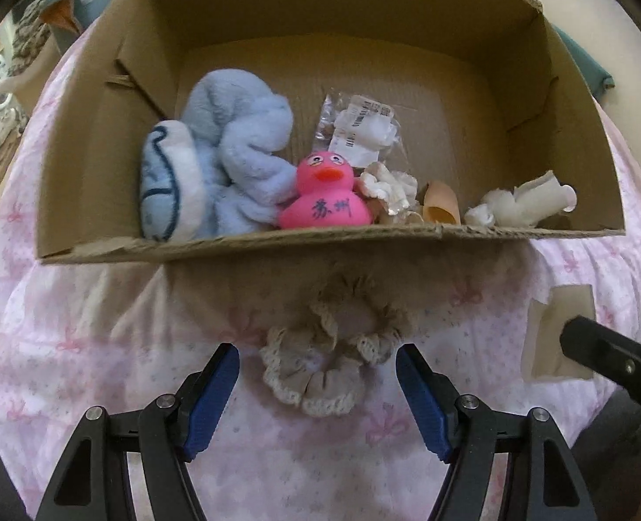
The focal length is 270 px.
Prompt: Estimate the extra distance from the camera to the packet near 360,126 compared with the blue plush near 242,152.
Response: 3.6 centimeters

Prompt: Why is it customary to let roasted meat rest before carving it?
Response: Resting allows the meat to retain more of its juices when it is carved.

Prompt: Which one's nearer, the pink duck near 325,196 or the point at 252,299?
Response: The pink duck near 325,196

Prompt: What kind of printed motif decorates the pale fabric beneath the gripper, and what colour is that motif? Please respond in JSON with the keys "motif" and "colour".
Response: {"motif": "bows", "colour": "pink"}

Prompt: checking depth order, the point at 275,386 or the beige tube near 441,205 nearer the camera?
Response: The point at 275,386

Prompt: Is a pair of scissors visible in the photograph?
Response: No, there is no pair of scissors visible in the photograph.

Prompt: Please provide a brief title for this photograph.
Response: Robot Gripper Before an Open Box

